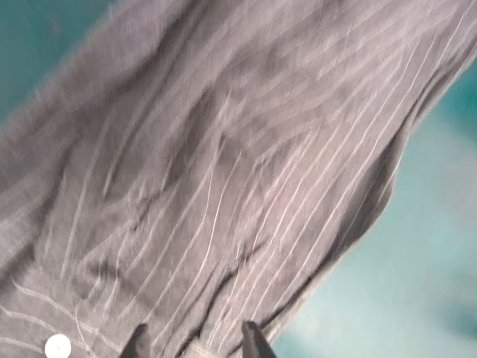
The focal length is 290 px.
With fingertips that can travel 3.9 cm in a straight line, would the gripper manage to reach the cloth near (x=167, y=197)? (Y/N) Answer: N
Name the horizontal side of the gripper, as seen in the picture, where the pale button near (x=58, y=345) is. Answer: left
With the pale button as the fixed target, is the cloth near (x=167, y=197) moved down or up in the image? Answer: down
